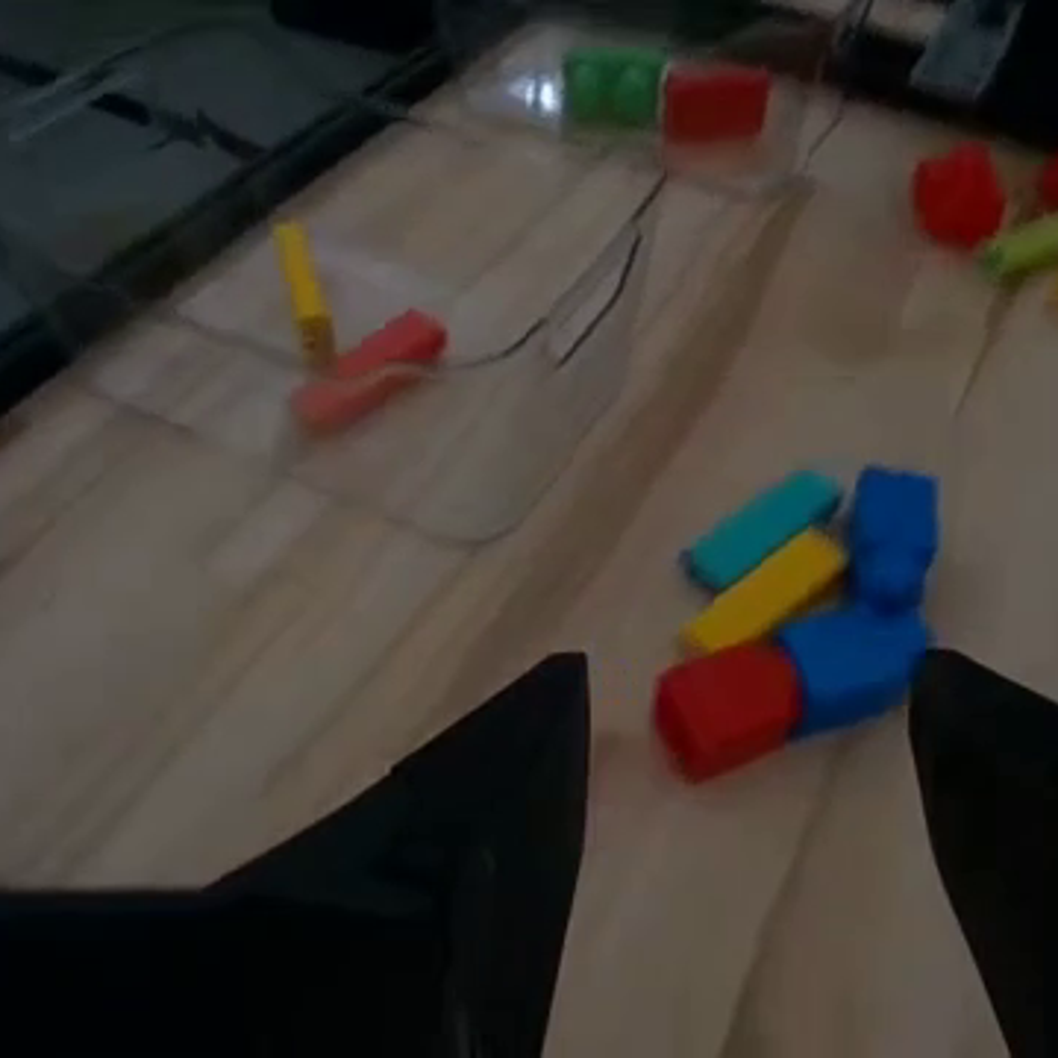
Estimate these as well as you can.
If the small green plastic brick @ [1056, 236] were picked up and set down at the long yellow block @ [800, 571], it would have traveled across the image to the left.
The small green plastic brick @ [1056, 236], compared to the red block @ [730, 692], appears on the right side in the image.
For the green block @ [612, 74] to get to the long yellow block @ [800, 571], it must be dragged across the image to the right.
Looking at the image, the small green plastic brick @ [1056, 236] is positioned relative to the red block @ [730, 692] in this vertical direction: up.
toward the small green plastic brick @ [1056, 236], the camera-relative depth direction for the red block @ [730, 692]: farther
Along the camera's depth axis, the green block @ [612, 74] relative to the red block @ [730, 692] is farther.
